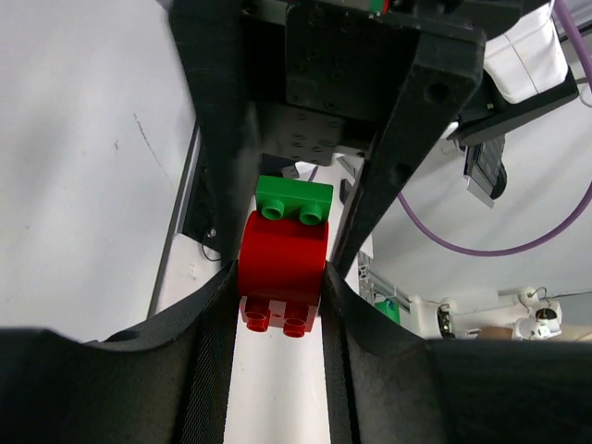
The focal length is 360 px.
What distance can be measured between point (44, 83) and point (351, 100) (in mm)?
371

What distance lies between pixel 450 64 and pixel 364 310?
7.1 centimetres

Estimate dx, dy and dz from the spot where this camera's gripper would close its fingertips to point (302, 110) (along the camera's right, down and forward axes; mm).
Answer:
(9, -66, 4)

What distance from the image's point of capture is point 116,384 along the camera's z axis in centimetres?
4.7

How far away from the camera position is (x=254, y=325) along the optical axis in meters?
0.15

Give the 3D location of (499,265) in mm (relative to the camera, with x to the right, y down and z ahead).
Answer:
(914, 186, 1606)

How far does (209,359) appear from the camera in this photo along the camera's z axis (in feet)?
0.28

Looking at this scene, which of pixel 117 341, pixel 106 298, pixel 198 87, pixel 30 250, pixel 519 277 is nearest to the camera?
pixel 117 341

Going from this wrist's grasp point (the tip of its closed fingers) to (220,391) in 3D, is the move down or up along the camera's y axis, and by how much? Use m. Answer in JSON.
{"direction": "down", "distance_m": 0.029}

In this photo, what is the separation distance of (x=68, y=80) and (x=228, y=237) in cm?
35.2

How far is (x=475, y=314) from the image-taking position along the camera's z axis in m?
0.97

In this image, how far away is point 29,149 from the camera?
1.105 ft

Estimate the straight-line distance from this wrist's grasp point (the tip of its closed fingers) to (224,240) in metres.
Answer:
0.03

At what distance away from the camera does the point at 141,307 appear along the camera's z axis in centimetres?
38.8

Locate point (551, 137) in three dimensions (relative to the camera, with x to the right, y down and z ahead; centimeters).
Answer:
(68.3, -23.1, 95.1)

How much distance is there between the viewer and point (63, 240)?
341 millimetres

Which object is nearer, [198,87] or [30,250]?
[198,87]

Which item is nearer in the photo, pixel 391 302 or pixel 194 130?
pixel 194 130

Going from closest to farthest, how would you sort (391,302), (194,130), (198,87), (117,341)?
(117,341), (198,87), (194,130), (391,302)

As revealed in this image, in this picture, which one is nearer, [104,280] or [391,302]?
[104,280]

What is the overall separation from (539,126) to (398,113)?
103.1 centimetres

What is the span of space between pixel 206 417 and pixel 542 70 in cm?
39.7

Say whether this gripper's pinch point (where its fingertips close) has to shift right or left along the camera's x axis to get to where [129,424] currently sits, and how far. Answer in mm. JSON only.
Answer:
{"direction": "left", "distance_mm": 18}

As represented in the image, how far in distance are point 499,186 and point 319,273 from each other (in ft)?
2.95

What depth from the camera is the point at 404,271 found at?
1.69 m

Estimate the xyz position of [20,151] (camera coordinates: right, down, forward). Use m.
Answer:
(-0.253, -0.067, 0.330)

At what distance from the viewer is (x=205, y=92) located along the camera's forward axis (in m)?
0.12
